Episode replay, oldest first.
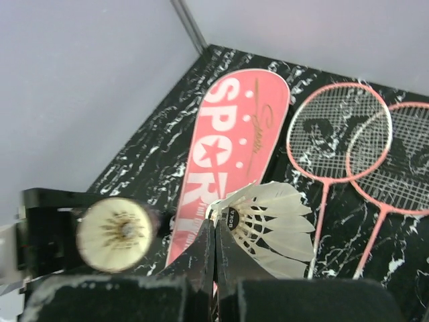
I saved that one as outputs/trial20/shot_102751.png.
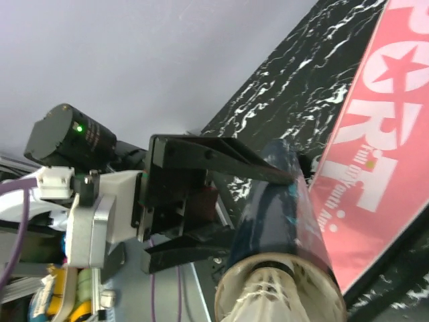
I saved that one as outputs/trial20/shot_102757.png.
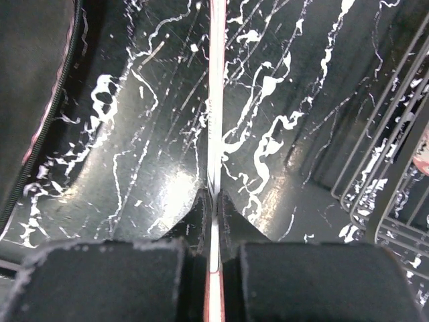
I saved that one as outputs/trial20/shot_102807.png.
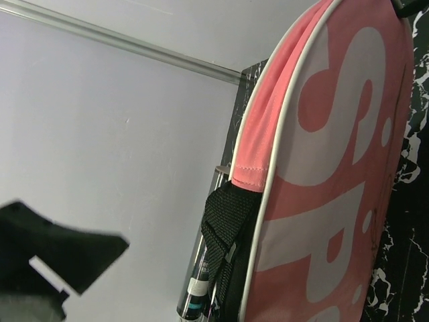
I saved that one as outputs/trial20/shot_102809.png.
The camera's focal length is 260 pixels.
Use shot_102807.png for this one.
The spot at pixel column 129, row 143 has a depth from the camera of 10 inches.
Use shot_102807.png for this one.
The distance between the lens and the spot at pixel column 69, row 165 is 10 inches.
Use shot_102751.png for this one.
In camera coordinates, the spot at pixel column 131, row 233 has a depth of 10 inches.
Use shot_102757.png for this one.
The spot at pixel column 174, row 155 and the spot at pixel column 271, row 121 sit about 13 inches from each other.
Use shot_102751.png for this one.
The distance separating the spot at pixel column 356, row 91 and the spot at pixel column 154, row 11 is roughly 22 inches.
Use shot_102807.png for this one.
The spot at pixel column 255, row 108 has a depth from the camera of 10 inches.
